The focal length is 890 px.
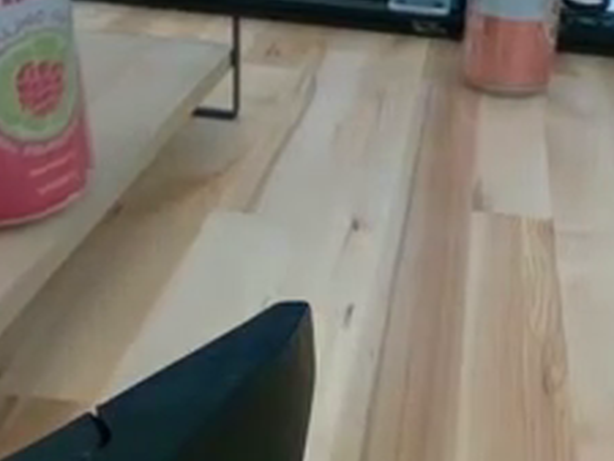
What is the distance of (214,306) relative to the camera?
0.39m

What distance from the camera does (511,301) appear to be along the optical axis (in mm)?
388

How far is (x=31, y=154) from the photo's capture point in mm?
344

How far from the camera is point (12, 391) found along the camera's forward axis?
0.34 m

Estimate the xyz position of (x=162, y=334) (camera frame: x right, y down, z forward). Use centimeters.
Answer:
(-5.5, 4.1, 37.0)

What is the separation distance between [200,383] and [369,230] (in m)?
0.36

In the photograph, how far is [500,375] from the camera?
345 millimetres

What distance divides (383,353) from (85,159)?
5.57 inches

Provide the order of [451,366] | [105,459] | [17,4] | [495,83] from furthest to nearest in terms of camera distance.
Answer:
1. [495,83]
2. [451,366]
3. [17,4]
4. [105,459]

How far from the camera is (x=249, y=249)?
427 millimetres

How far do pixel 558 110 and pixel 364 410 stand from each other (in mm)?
325

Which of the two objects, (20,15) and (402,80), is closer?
(20,15)

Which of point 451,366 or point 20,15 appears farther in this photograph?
point 451,366

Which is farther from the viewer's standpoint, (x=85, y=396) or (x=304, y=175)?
(x=304, y=175)

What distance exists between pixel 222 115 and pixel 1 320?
26.8cm

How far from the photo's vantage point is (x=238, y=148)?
519 millimetres

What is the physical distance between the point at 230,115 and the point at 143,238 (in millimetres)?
147

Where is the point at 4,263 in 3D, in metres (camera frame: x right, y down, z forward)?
(-0.103, 0.011, 0.333)

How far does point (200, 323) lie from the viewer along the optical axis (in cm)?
37.6

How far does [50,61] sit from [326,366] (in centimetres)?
15.2

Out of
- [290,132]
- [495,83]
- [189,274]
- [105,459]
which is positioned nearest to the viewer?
[105,459]

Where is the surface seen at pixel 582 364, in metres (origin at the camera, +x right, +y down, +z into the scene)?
(0.112, 0.055, 0.351)

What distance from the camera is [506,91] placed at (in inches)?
23.62
